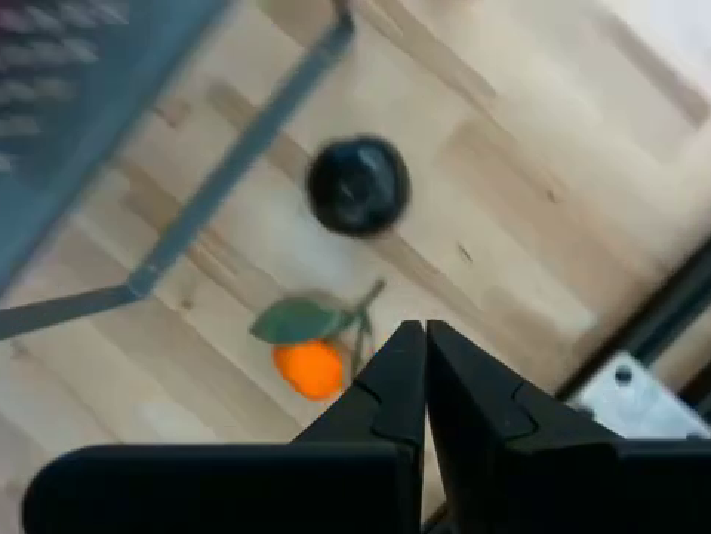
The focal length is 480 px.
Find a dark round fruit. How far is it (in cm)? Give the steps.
Position in the image: (357, 175)
Edge pixels: (310, 197), (407, 178)
Size in pixels = √((407 − 310)² + (197 − 178)²) = 99 px
Real size ≈ 5.2 cm
Depth = focal length × real size / size in pixels = 480 × 5.2 / 99 = 25.2 cm
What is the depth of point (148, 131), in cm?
29.5
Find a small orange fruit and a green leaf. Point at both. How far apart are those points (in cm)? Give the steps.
Small orange fruit: pixel (308, 362), depth ≈ 26.6 cm
Green leaf: pixel (298, 319), depth ≈ 27.1 cm
Difference in the image plane ≈ 2.4 cm
Depth difference = 27.1 − 26.6 = 0.5 cm
Straight-line distance = √(difference in the image plane² + depth difference²) = √(2.4² + 0.5²) = 2.5 cm
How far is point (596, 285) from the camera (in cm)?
28.9
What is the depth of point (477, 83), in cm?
28.1
